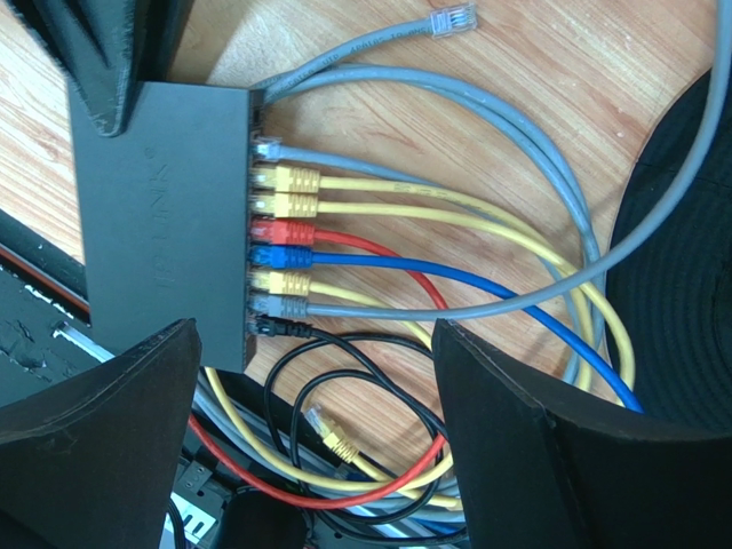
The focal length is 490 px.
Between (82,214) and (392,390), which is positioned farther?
(392,390)

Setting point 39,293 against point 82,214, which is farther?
point 39,293

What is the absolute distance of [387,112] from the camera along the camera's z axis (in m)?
0.265

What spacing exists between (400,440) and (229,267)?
17.1cm

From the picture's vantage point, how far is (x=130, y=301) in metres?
0.280

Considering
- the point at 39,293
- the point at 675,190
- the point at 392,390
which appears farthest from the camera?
the point at 39,293

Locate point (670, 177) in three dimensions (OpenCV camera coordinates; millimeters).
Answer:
(149, -48, 257)

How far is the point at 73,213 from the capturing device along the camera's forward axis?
302 mm

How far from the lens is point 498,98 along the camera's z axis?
0.813 feet

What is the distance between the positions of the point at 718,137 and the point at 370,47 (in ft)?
0.556

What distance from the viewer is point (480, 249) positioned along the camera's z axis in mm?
288

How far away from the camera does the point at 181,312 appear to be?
277mm

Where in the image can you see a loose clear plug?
(453,17)

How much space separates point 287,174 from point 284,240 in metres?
0.035

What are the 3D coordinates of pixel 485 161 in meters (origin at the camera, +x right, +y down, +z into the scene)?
(0.063, -0.060, 0.271)

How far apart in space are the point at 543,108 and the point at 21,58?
0.975 feet

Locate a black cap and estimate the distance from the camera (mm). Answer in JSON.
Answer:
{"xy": [729, 229], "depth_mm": 256}

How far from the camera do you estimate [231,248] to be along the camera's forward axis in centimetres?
25.8

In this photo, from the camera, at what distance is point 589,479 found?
0.066 m
